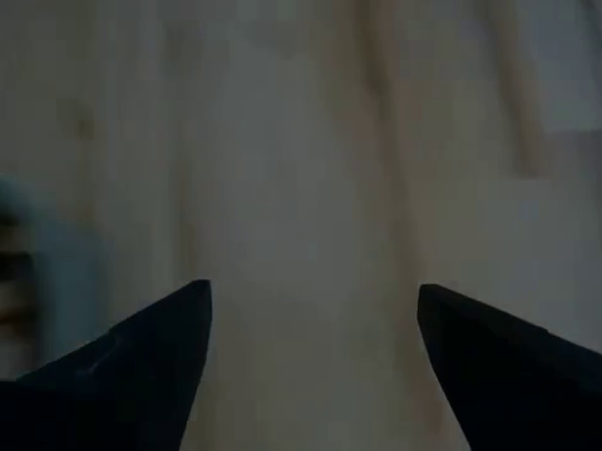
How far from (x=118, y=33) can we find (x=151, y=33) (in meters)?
0.022

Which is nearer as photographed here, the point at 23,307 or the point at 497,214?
the point at 23,307

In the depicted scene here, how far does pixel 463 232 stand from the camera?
249mm

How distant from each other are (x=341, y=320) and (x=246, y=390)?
67 millimetres

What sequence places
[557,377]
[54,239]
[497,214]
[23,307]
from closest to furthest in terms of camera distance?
[557,377]
[23,307]
[54,239]
[497,214]

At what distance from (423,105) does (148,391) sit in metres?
0.246

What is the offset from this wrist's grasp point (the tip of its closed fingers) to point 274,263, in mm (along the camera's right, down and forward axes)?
(-21, 3, 132)

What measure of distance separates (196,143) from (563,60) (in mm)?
246

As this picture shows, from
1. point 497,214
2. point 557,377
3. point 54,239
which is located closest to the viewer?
point 557,377

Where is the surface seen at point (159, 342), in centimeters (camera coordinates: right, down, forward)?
(-2.5, 2.1, 7.1)

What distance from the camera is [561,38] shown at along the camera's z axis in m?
0.277

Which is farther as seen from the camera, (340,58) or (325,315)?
(340,58)

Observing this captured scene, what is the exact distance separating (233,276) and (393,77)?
163 millimetres

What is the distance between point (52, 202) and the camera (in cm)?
24.3

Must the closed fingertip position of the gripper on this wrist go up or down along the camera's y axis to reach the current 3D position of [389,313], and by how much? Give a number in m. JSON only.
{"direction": "down", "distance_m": 0.032}

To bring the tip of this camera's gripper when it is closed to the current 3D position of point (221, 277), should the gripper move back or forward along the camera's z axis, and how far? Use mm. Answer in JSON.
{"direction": "forward", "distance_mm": 129}

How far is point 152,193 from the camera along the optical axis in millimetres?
247

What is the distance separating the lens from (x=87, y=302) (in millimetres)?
223

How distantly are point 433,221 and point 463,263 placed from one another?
3.1cm

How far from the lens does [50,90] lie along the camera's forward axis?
257mm

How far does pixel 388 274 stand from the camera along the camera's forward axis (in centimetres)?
24.3

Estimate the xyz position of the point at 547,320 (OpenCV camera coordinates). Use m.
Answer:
(0.143, 0.055, 0.241)

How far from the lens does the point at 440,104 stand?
0.265 meters

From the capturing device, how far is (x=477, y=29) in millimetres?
276

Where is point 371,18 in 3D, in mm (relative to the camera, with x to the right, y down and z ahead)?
(47, -139, 275)

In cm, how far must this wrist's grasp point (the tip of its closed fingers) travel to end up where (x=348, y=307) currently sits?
13.4

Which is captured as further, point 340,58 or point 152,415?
point 340,58
